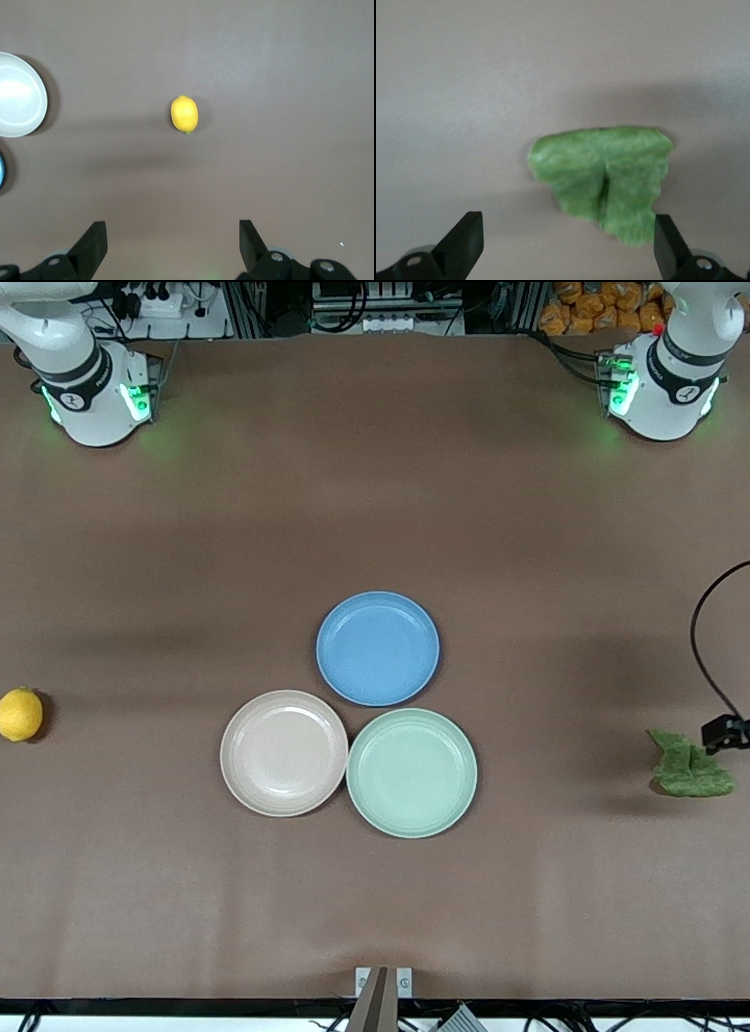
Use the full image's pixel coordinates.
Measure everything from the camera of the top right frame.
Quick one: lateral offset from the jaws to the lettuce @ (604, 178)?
Right by 2.5 centimeters.
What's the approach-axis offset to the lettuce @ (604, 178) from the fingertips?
8.8 centimeters.
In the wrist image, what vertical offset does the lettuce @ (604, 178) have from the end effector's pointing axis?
Up by 0.2 centimeters.
